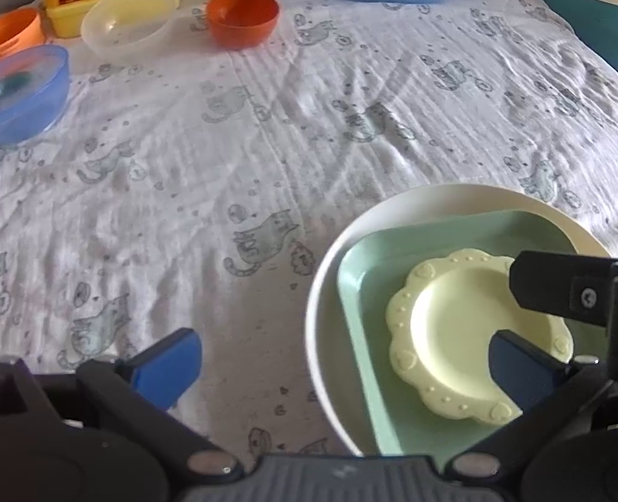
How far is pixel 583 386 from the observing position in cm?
7.8

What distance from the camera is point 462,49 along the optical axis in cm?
38.0

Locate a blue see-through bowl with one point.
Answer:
[16,94]

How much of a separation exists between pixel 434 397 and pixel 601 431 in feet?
0.455

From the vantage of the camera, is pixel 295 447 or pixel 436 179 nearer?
pixel 295 447

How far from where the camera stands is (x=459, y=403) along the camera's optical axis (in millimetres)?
191

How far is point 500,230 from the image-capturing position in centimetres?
24.8

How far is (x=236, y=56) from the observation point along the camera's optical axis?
0.362 m

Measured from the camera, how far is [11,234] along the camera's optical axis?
0.258 metres

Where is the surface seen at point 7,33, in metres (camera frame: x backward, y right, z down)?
(-0.383, -0.349, -0.236)

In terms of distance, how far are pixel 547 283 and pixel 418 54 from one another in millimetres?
309

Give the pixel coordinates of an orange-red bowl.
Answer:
[240, 20]

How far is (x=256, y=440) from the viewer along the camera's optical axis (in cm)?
19.7

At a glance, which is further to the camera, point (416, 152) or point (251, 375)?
point (416, 152)

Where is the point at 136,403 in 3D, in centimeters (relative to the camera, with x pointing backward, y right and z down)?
(-8.0, -3.4, 3.0)

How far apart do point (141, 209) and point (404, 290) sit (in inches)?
6.54

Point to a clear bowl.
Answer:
(124, 26)

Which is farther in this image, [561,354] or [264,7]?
[264,7]

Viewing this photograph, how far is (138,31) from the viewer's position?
0.385m

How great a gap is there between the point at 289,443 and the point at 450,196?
0.538 ft
